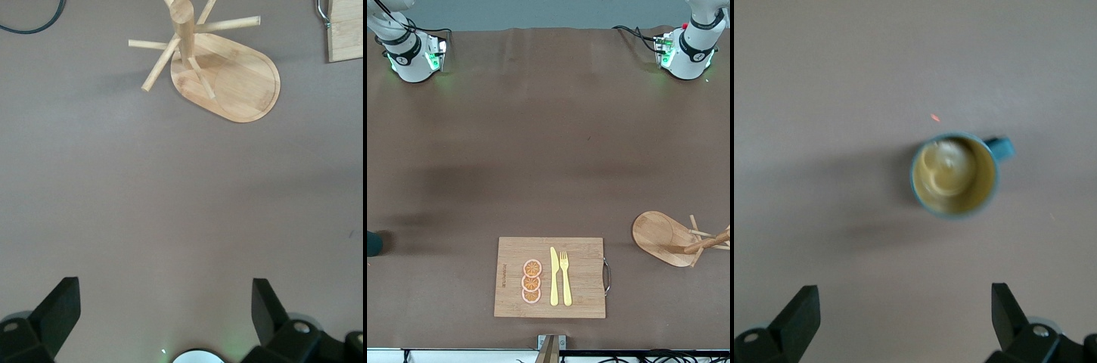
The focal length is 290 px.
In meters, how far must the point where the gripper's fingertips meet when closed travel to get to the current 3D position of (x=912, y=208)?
0.21

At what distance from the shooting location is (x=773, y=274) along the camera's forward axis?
1.308ft

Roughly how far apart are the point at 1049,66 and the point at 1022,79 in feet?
0.11

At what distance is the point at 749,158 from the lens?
375 millimetres

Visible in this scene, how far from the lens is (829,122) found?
363mm

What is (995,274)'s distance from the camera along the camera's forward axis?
383 millimetres

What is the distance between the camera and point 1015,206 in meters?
0.37

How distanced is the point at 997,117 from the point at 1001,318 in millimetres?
271

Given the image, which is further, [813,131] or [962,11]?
[813,131]

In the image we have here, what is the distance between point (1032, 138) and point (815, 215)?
29.1 cm

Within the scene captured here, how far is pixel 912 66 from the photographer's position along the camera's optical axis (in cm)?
34.7

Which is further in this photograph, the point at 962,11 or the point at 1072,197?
the point at 1072,197

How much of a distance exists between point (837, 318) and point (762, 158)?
236mm

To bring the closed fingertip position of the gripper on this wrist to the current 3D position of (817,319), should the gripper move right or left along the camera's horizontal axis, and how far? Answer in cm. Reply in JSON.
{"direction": "left", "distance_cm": 4.4}

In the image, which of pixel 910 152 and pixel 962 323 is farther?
pixel 962 323

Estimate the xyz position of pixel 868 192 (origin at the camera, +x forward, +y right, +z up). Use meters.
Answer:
(0.374, -0.059, -0.014)

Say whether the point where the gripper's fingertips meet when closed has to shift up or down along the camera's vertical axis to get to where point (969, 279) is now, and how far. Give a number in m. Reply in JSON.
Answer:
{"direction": "down", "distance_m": 0.070}

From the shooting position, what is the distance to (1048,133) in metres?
0.35

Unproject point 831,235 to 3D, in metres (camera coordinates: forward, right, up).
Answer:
(0.385, -0.109, -0.070)

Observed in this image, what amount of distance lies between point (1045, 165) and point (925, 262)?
0.20m

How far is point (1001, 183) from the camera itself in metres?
0.36

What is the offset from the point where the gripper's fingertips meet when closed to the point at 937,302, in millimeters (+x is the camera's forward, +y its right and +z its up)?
(229, 36, -104)

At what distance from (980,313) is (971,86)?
0.30 m

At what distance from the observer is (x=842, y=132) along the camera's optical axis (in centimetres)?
36.4

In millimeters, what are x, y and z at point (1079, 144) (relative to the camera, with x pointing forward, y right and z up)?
(351, 201, 45)
